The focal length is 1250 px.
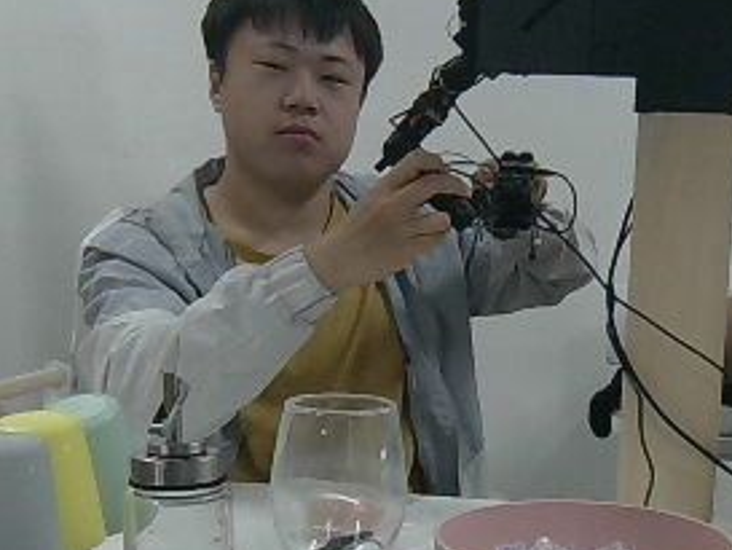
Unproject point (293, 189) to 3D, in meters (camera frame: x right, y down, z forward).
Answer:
(-0.078, -0.093, 1.413)

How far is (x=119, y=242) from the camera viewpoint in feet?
4.744

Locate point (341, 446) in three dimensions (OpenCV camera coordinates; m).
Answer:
(-0.013, 0.093, 0.677)

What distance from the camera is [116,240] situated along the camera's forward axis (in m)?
1.452

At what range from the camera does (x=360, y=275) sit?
1.233 m

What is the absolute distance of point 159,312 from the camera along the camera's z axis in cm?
135.2

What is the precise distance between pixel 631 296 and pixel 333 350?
39.4 cm

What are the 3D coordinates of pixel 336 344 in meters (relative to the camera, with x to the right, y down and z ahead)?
(-0.033, 0.079, 1.421)

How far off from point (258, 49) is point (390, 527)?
2.567 feet

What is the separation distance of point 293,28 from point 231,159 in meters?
0.168

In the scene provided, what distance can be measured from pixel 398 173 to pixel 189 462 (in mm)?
590

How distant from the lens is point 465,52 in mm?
1198

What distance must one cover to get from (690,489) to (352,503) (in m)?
0.566

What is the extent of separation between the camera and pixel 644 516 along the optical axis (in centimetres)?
85.3

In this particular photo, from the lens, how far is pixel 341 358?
4.673 feet

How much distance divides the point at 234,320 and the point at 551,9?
16.42 inches

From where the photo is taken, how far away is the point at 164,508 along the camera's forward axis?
68.0 cm

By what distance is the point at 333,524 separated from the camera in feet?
2.220
